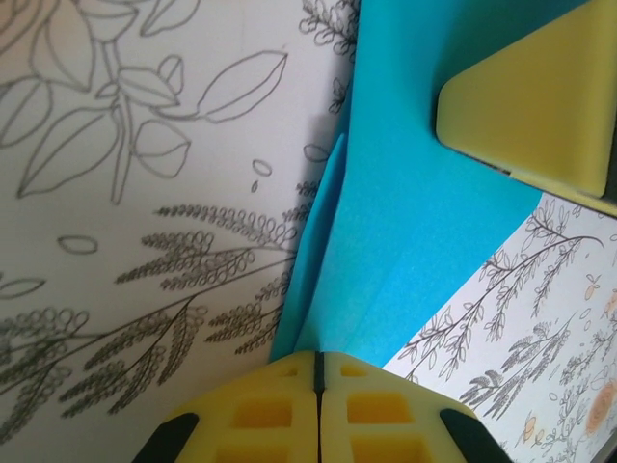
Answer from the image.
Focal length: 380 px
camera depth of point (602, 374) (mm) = 235
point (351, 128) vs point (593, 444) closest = point (351, 128)
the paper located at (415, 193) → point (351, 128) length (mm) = 26
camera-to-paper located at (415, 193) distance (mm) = 98
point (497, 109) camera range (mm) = 80
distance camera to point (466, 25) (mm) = 94
